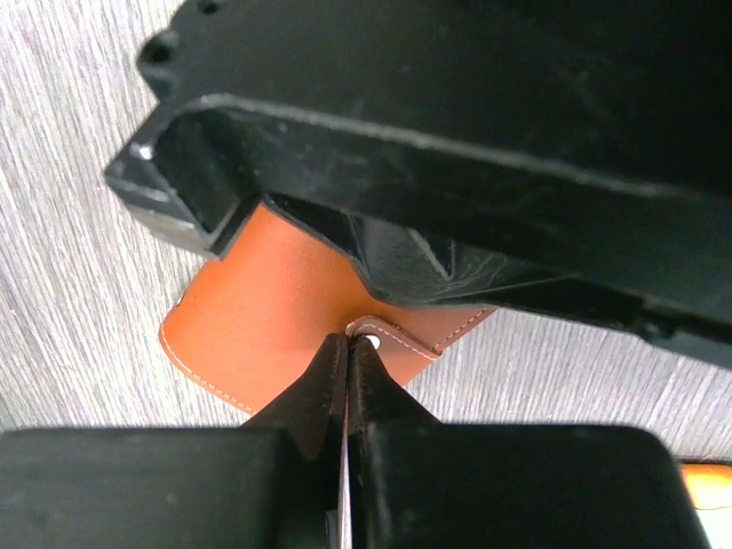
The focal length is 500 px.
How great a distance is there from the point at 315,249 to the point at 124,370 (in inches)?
4.29

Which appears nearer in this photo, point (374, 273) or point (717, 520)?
point (374, 273)

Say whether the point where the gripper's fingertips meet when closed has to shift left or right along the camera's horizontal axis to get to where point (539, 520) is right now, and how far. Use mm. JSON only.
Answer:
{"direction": "right", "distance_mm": 16}

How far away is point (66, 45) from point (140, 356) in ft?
0.370

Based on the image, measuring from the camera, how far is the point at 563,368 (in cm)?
18.9

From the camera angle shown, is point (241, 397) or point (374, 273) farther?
point (241, 397)

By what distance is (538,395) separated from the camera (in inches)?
7.75

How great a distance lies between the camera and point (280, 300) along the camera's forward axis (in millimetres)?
152

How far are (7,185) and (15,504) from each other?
0.526ft

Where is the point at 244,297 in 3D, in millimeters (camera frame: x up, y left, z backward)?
(-7, 38, -152)

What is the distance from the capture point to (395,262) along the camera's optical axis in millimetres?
105

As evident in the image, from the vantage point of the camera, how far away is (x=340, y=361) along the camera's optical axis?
0.115 m

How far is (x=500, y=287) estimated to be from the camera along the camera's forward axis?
0.305 feet

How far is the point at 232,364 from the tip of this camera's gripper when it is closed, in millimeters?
42

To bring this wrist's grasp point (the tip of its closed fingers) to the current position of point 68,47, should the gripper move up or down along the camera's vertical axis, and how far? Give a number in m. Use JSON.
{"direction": "up", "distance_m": 0.081}

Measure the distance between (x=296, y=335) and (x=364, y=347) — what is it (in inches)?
1.49

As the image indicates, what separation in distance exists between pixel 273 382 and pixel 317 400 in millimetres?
79

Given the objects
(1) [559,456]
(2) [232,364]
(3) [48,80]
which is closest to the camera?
(1) [559,456]

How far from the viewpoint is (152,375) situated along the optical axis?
0.198 metres

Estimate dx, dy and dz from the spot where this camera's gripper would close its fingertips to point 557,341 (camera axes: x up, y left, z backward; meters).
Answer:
(-0.005, -0.076, -0.033)

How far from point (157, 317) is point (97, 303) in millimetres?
22

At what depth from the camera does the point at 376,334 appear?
149 mm

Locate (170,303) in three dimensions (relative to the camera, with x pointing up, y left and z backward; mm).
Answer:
(-11, 71, -178)

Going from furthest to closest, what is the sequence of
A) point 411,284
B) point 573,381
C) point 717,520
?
point 717,520 → point 573,381 → point 411,284

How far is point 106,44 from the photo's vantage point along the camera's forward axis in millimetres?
130

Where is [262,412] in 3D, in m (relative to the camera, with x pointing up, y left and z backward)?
(-0.024, 0.018, -0.085)

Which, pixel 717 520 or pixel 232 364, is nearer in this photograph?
pixel 232 364
